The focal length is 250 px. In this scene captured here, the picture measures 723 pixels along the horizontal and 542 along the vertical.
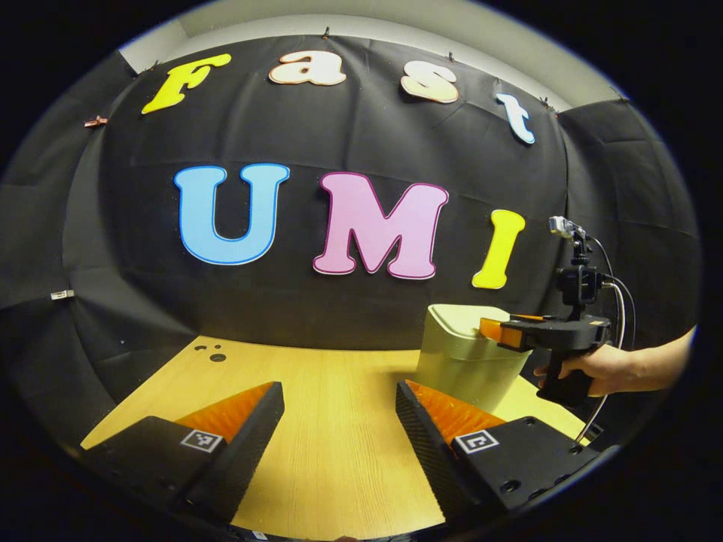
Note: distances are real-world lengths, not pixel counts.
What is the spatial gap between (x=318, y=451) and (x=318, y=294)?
0.474 meters

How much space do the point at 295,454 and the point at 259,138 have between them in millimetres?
845

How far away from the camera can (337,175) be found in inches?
23.15

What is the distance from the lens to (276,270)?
2.093 ft

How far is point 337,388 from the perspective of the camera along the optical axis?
562 mm

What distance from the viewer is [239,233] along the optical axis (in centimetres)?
58.1

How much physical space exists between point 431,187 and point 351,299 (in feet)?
1.447

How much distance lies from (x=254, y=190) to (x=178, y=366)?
626 millimetres

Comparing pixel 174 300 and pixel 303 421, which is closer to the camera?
pixel 303 421

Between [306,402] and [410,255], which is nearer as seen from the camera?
[306,402]

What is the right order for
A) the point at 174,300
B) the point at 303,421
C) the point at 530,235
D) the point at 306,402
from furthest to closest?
the point at 530,235
the point at 174,300
the point at 306,402
the point at 303,421

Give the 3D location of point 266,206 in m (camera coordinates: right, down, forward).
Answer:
(-0.244, -0.194, 0.573)

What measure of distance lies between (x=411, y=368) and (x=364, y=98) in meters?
0.935

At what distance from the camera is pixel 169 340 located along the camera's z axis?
0.633 m

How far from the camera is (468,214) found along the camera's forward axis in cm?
68.5

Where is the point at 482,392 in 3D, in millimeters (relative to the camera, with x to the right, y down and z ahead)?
(243, 261, 368)

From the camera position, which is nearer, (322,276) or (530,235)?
(322,276)

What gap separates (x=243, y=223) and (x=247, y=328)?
0.374m

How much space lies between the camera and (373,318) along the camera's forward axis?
0.737m

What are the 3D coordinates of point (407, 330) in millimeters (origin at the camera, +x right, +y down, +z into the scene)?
(158, 225, 774)

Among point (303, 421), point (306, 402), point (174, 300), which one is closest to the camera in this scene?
point (303, 421)

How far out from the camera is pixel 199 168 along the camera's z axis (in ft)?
1.629

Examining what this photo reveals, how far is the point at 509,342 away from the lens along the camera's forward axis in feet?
0.873
